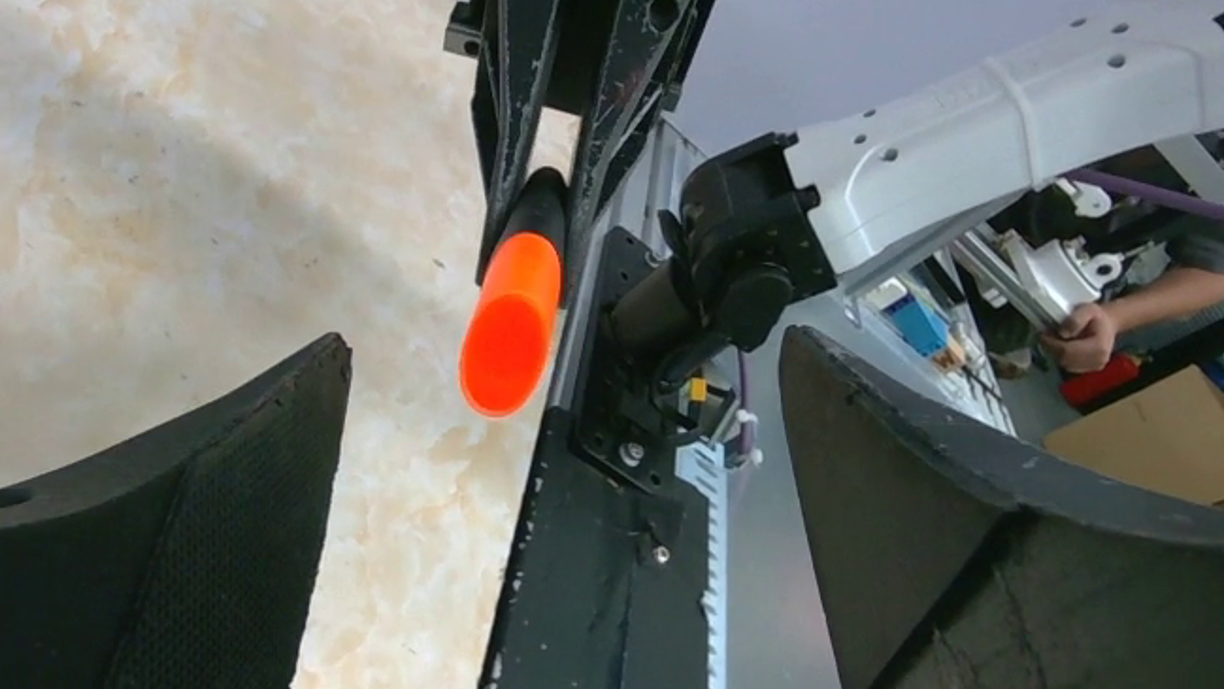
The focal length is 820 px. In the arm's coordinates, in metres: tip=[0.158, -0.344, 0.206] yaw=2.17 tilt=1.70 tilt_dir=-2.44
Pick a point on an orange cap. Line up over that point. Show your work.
Orange cap: pixel (513, 318)
Spot straight below the gripper: (181, 681)
Error right in the image ≈ -0.012 m (measured in the arm's xy plane; from this camera angle, the point appears right of the landing spot)
Error up in the image ≈ 0.001 m
Image right, in the arm's axes = (cos(yaw), sin(yaw)) = (cos(2.17), sin(2.17)) = (-0.564, 0.826)
Image up, in the arm's axes = (-sin(yaw), cos(yaw)) = (-0.826, -0.564)
Move = error right · image right + error up · image up = -0.012 · (-0.564, 0.826) + 0.001 · (-0.826, -0.564) = (0.006, -0.010) m
New position = tip + move = (0.158, -0.344) + (0.006, -0.010) = (0.164, -0.354) m
Length of the move = √(0.006² + (-0.010)²) = 0.012 m
Lined up to begin with (within 0.02 m)? 0.012 < 0.02, so yes
